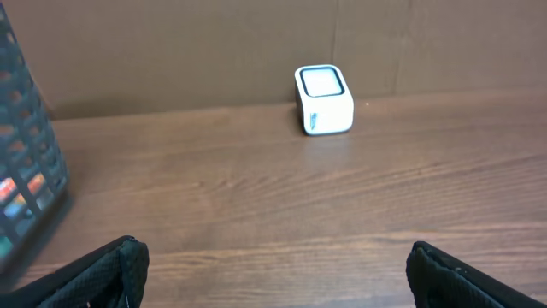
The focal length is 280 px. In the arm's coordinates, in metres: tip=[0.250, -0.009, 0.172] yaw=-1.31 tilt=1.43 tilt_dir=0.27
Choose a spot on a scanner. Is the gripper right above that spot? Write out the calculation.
Scanner: pixel (324, 99)
Spot straight below the gripper: below the image
Offset right in the image ≈ 0.080 m
Offset up in the image ≈ 0.395 m
Image right, in the arm's axes = (cos(yaw), sin(yaw)) = (cos(-1.31), sin(-1.31)) = (0.258, -0.966)
Image up, in the arm's axes = (-sin(yaw), cos(yaw)) = (0.966, 0.258)
Move = offset right × image right + offset up × image up = 0.080 × (0.258, -0.966) + 0.395 × (0.966, 0.258) = (0.402, 0.025) m
Target = tip + move = (0.250, -0.009) + (0.402, 0.025) = (0.652, 0.016) m
Distance to move = √(0.402² + 0.025²) = 0.403 m
Lined up (within 0.02 m)? 0.403 ≥ 0.02, so no
